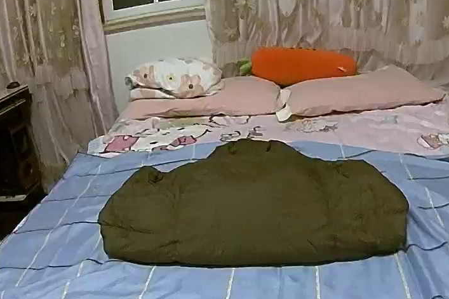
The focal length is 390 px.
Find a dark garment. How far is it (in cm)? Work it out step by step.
Position in the image: (251, 204)
Endpoints: (104, 206), (405, 198)
Span in the image = sqrt((405 - 104)^2 + (206 - 198)^2) = 301 px
Real span: about 62.8 cm
Depth = focal length * real span / span in the image = 390 * 62.8 / 301 = 81.4 cm
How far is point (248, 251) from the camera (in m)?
0.72
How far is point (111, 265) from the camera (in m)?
0.73
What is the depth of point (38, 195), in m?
2.02
